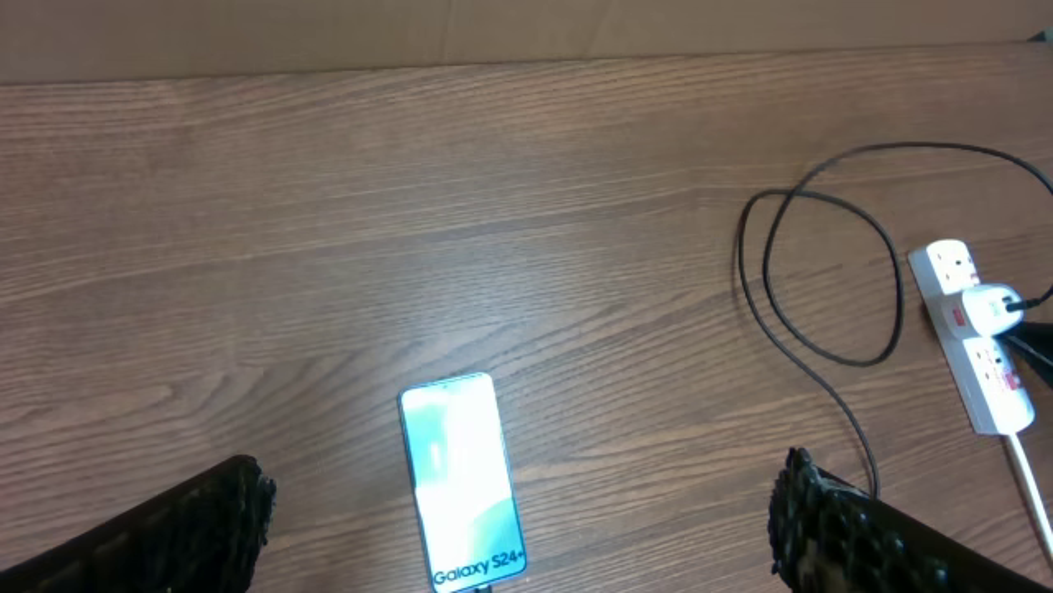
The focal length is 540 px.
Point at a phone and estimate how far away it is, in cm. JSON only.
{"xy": [451, 420], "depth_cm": 43.0}
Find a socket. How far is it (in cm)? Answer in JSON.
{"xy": [996, 401], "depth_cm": 54.6}
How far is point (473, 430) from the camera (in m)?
0.433
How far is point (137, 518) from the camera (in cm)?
6.9
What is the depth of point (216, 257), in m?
0.424
